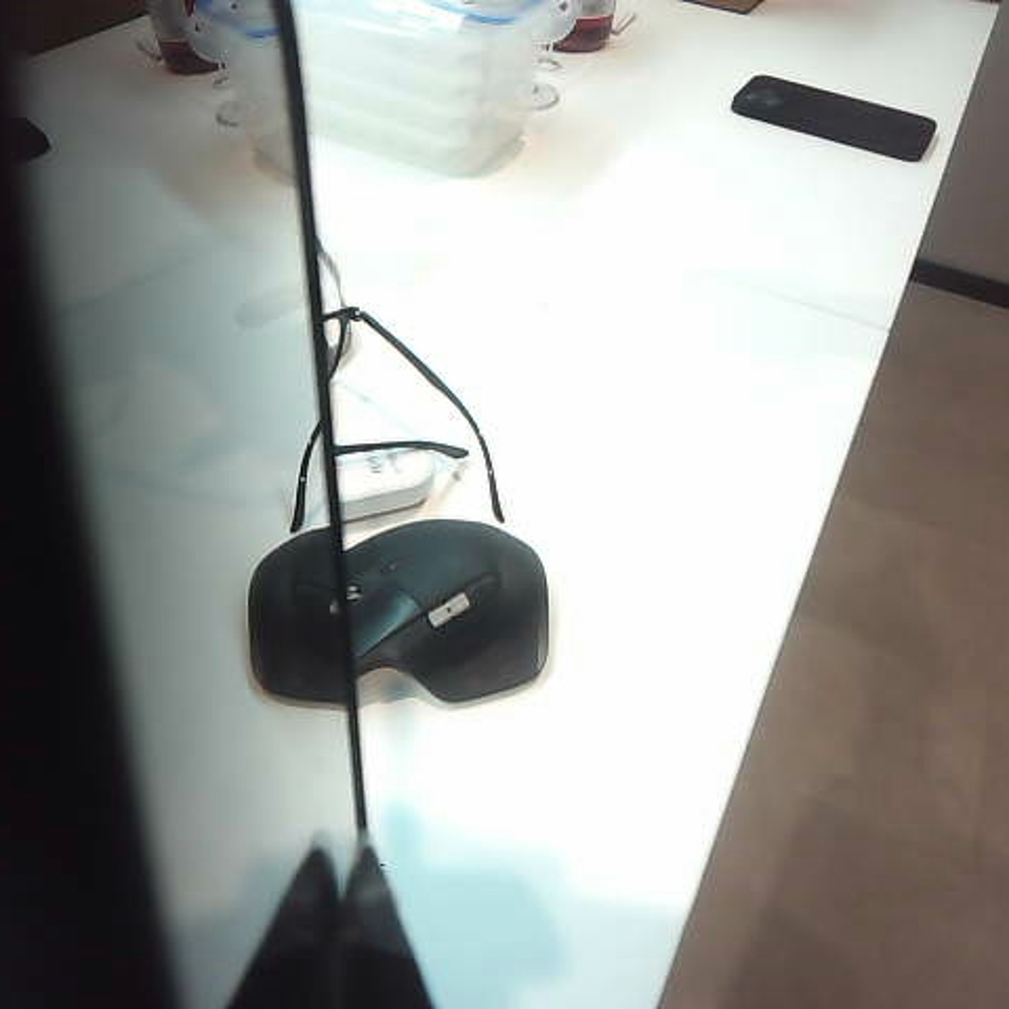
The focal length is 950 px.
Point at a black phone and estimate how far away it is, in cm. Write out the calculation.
Location: (888, 131)
Endpoints: (739, 91), (928, 142)
Span in pixels = sqrt((928 - 739)^2 + (142 - 91)^2) = 196 px
Real span: about 16.5 cm
Distance = focal length * real span / span in pixels = 950 * 16.5 / 196 = 80.0 cm
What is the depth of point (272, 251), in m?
0.63
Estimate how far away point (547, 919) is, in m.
0.33
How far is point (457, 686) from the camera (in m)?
0.38
